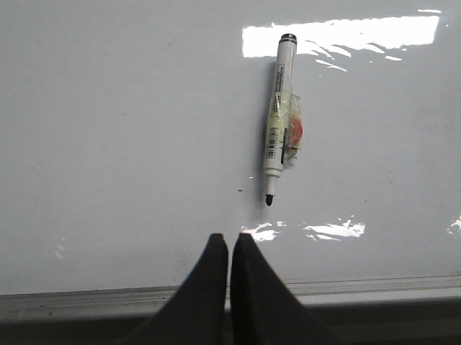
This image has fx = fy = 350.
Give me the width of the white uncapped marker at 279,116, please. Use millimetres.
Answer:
about 16 millimetres
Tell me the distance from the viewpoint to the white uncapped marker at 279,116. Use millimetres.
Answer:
about 263 millimetres
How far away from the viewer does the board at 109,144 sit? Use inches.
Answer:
about 10.9 inches
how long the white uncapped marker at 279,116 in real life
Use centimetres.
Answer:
about 13.2 centimetres
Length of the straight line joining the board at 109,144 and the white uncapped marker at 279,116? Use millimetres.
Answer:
about 133 millimetres
